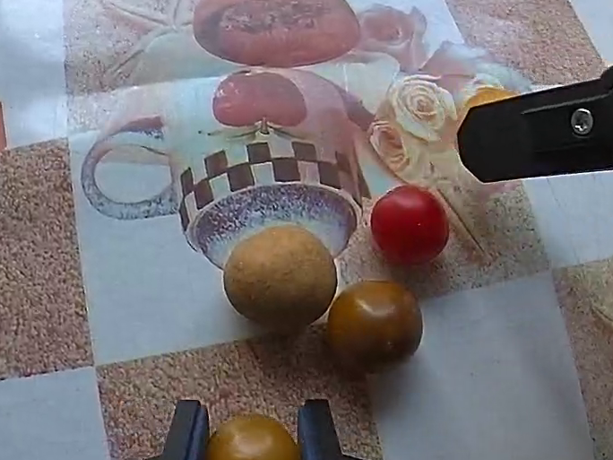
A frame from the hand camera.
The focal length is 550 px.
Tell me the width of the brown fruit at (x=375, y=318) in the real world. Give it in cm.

2.3 cm

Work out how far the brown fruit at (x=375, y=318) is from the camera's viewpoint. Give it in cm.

12.3 cm

